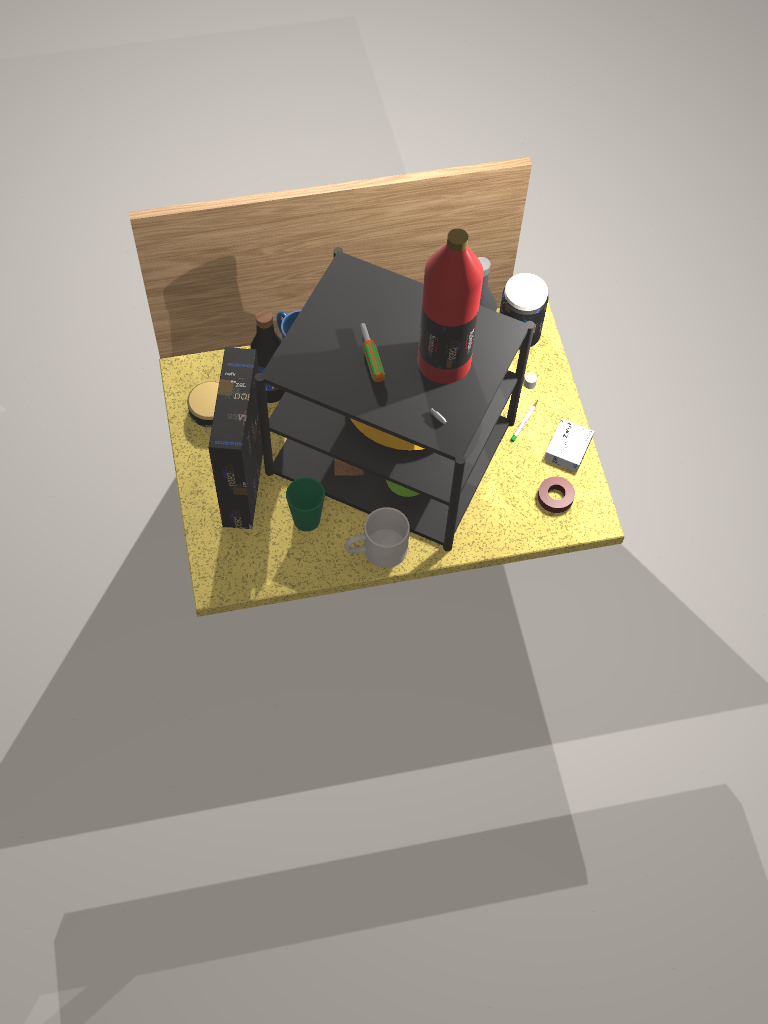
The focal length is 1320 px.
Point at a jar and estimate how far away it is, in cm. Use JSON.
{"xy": [526, 301], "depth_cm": 244.2}
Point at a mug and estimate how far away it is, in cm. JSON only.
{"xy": [383, 538], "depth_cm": 235.0}
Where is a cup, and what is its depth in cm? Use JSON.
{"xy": [305, 502], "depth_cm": 235.9}
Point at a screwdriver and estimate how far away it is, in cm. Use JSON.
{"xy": [372, 356], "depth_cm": 214.5}
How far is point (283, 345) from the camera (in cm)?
217.5
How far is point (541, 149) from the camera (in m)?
3.902
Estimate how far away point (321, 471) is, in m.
2.404
